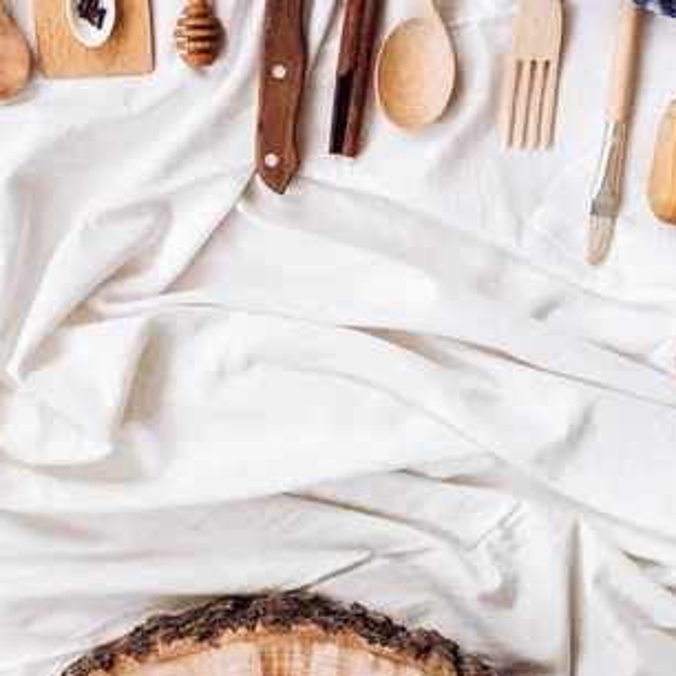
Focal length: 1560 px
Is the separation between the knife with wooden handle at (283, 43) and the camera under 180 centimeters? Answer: yes
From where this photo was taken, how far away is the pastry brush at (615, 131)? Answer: about 76 centimeters
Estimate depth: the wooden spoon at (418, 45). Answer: about 77 centimeters
